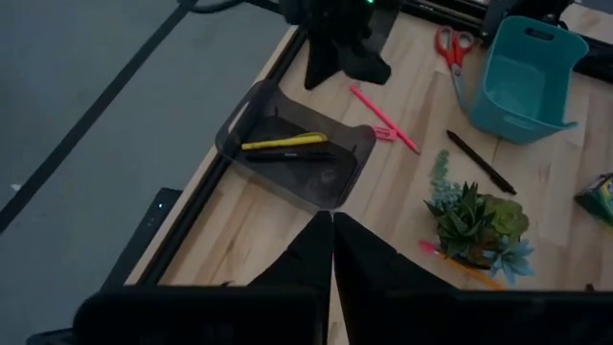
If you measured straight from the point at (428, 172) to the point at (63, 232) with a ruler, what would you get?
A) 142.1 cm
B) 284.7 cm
A)
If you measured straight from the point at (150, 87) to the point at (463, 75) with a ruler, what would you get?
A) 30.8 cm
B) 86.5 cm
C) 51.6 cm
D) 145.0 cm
D)
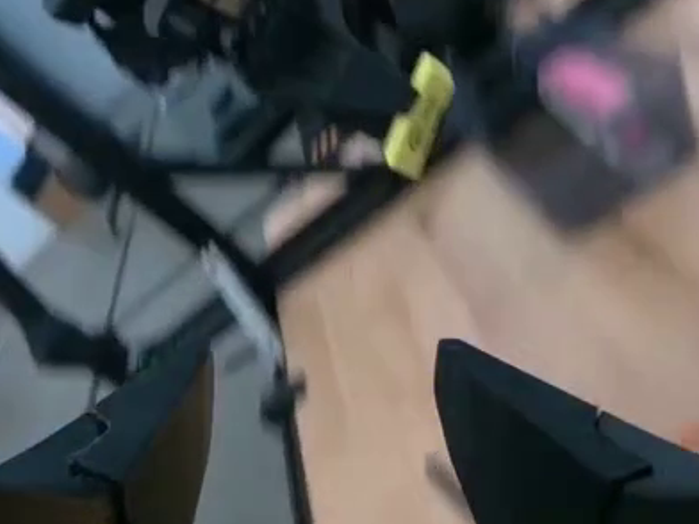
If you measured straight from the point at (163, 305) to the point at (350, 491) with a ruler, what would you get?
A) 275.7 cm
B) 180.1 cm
A)
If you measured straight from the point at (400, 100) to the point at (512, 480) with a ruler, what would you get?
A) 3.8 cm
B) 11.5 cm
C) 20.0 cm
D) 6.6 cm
C)
